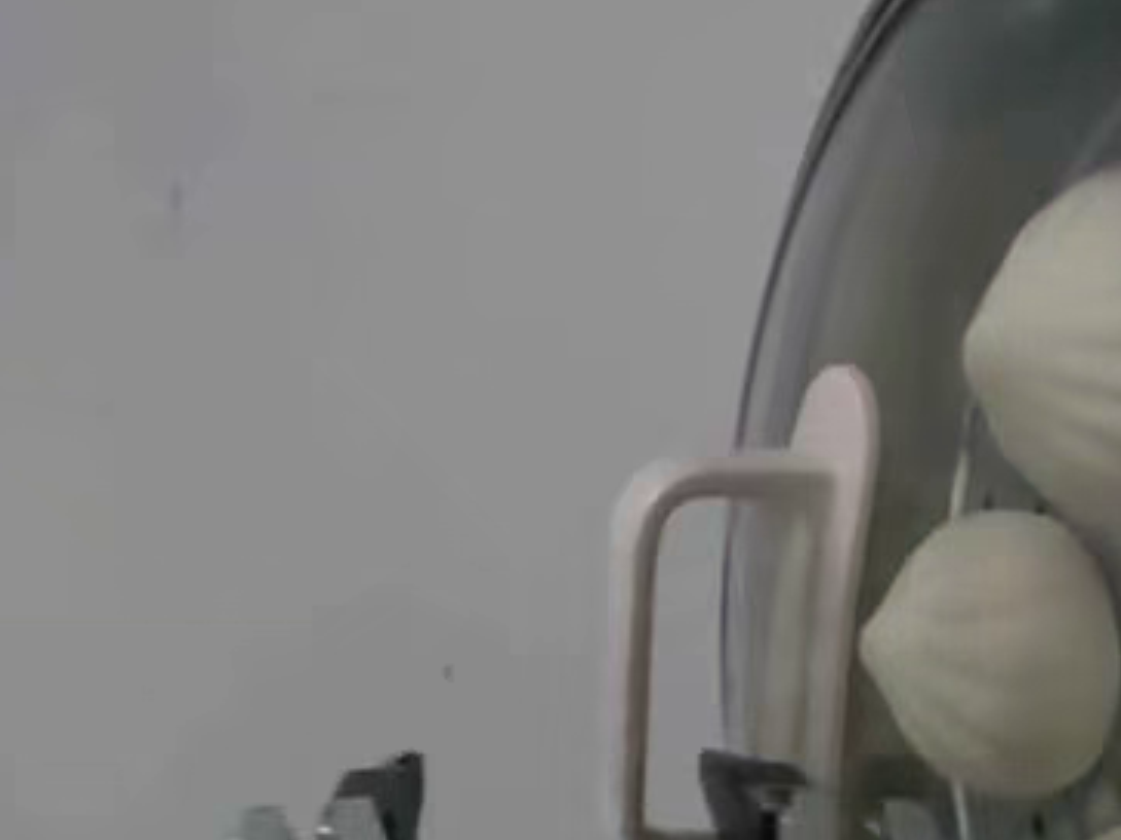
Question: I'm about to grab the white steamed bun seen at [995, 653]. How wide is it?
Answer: 0.063 m

